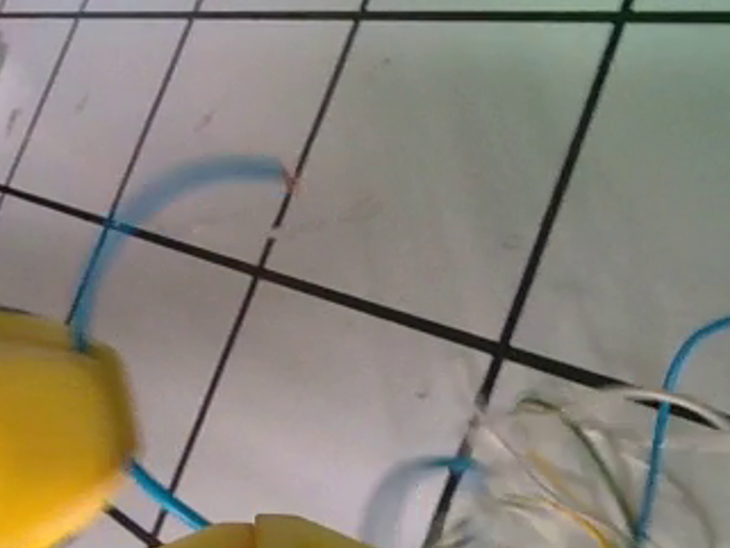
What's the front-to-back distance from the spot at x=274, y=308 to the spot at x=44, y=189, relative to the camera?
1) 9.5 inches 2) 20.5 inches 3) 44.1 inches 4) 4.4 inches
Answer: 4)
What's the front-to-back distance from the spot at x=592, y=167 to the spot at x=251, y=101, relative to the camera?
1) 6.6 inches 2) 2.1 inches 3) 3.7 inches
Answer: 3)
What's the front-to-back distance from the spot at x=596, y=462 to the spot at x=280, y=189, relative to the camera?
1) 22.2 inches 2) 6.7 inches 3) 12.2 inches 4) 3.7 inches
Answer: 4)
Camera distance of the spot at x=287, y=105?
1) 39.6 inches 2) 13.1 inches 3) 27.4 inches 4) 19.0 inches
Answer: 2)
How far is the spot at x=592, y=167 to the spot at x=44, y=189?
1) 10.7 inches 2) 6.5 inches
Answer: 1)
